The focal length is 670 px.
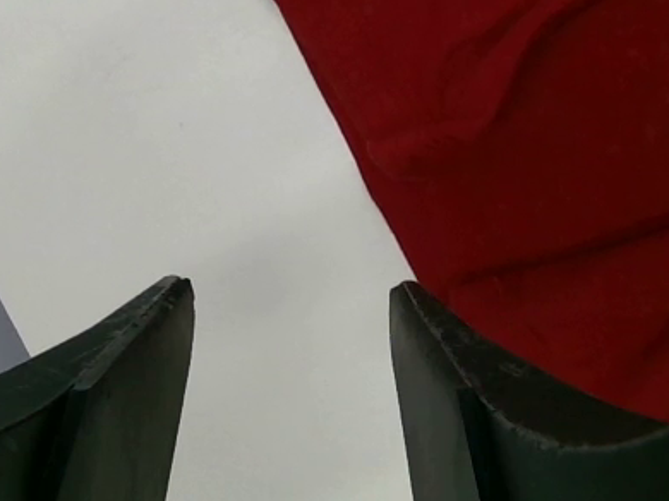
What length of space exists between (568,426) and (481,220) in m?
0.17

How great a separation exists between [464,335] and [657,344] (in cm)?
14.4

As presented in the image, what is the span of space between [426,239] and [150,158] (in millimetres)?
125

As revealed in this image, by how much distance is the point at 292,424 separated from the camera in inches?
11.72

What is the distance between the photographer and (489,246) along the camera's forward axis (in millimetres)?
237

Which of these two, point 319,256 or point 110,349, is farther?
point 319,256

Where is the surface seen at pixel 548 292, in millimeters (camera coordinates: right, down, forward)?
(73, 14, 232)

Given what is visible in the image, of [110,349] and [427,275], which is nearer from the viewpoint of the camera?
[110,349]

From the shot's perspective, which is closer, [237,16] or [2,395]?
[2,395]

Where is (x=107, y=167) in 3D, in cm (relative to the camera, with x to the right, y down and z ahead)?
(-10.2, -3.8, 29.7)

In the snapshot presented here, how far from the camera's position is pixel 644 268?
0.706 ft

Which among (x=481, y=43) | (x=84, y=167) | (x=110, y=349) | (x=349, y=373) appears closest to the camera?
(x=110, y=349)

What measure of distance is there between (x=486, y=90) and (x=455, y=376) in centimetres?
14.4

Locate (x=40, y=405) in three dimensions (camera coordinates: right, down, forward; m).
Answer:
(-0.035, 0.018, 0.079)

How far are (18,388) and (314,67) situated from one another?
0.18 meters

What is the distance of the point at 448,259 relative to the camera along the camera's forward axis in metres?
0.24

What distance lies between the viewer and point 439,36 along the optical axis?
0.714 feet

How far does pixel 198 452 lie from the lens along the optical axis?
324 millimetres

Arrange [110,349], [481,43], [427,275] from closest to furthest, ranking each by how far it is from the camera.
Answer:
[110,349], [481,43], [427,275]

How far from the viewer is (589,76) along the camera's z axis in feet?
0.69

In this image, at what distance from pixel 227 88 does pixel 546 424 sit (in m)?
0.22

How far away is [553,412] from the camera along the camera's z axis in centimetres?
7.5

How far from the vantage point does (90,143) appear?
0.973 feet
